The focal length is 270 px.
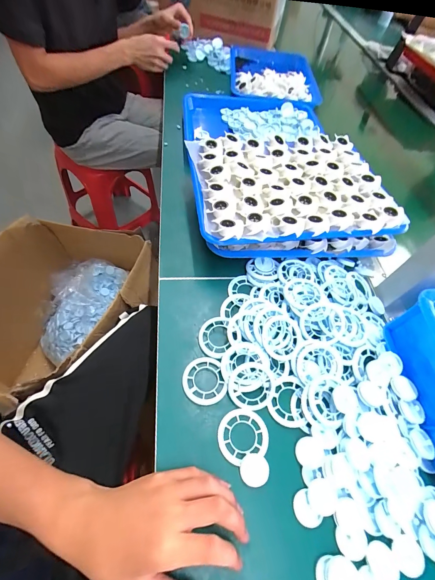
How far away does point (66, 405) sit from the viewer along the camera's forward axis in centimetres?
49.2

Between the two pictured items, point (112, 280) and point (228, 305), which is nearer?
point (228, 305)

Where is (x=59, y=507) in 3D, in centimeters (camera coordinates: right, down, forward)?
(-14.4, 19.9, 25.1)

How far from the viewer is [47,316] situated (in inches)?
42.27

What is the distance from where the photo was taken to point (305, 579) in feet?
0.862

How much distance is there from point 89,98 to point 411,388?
0.925 meters

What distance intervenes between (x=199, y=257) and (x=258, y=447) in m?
0.277

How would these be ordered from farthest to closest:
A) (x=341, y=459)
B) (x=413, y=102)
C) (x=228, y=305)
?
1. (x=413, y=102)
2. (x=228, y=305)
3. (x=341, y=459)

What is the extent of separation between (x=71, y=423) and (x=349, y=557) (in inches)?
17.91

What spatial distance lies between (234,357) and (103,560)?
0.220 metres

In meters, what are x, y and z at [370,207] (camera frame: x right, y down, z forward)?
(0.245, -0.132, 0.439)

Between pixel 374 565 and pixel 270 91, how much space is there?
2.908 ft

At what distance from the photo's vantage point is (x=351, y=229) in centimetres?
41.4

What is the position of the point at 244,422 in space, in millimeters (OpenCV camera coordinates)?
(32, 159, 328)

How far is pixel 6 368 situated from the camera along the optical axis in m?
1.040

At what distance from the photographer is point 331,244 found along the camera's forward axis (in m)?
0.450

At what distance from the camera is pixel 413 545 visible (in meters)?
0.278

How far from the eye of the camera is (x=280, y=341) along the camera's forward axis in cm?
37.2

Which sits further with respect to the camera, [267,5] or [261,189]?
[267,5]

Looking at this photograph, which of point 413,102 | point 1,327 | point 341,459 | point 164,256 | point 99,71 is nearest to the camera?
point 341,459

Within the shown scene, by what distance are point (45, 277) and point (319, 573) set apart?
1.083 meters

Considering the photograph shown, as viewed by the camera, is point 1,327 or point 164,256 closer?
point 164,256

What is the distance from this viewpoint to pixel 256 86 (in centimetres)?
69.8
